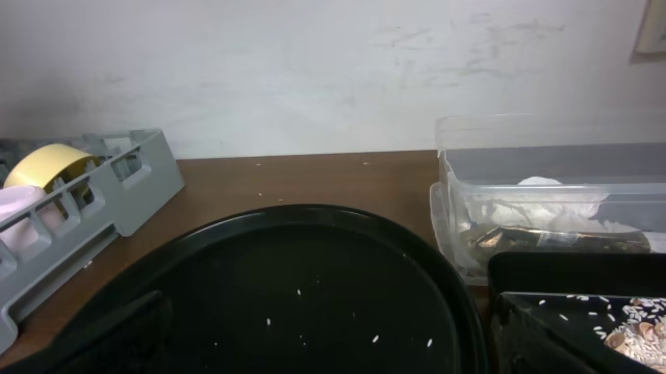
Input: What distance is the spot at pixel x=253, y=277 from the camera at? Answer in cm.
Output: around 36 cm
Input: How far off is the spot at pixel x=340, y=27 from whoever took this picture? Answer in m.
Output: around 0.53 m
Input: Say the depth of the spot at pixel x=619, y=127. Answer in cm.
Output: around 53 cm
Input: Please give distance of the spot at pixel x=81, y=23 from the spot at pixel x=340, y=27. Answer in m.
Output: around 0.47 m
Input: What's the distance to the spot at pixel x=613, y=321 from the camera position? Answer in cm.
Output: around 27 cm
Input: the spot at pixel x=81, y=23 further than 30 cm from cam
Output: yes
